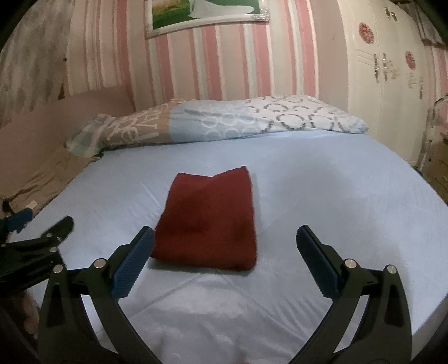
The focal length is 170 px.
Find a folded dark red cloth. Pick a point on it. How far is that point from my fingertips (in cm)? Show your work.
Where the fingertips would meet: at (225, 227), depth ~ 12.9 cm
Folded dark red cloth: at (210, 221), depth ~ 33.0 cm
Ahead = object depth - fingertip depth = 33.0 - 12.9 = 20.1 cm
Right of the fingertips ~ -2.7 cm
Down from the fingertips ~ 4.6 cm
Total distance = sqrt(ahead**2 + right**2 + down**2) = sqrt(20.1**2 + (-2.7)**2 + 4.6**2) = 20.8 cm
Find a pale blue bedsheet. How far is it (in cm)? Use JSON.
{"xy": [336, 196], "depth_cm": 42.8}
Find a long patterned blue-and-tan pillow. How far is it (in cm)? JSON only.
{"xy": [213, 123], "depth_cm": 89.2}
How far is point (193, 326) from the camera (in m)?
0.194
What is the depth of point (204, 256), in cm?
27.9
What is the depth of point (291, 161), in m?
0.635
